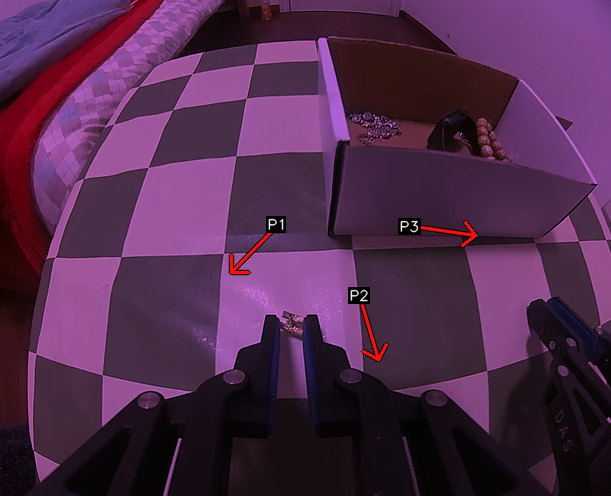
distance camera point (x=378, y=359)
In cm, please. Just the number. 13.2
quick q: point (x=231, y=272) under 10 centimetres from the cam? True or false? False
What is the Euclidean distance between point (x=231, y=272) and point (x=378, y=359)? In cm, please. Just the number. 9.4
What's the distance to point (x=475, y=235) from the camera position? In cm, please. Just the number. 16.1
